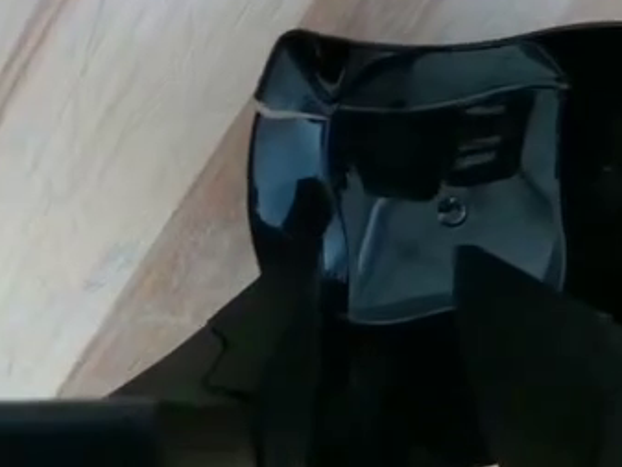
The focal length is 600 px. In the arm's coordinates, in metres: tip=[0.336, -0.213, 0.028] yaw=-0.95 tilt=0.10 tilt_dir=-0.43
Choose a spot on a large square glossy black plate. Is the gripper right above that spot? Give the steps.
Large square glossy black plate: at (504, 176)
Spot straight below the gripper: (379, 268)
Offset right in the image ≈ 0.023 m
Offset up in the image ≈ 0.017 m
Image right, in the arm's axes = (cos(yaw), sin(yaw)) = (cos(-0.95), sin(-0.95)) = (0.582, -0.813)
Image up, in the arm's axes = (-sin(yaw), cos(yaw)) = (0.813, 0.582)
Move = offset right × image right + offset up × image up = 0.023 × (0.582, -0.813) + 0.017 × (0.813, 0.582) = (0.027, -0.009) m
Target = tip + move = (0.336, -0.213) + (0.027, -0.009) = (0.363, -0.222) m
Distance to move = √(0.027² + (-0.009)²) = 0.028 m
Lined up (within 0.02 m)? 0.028 ≥ 0.02, so no
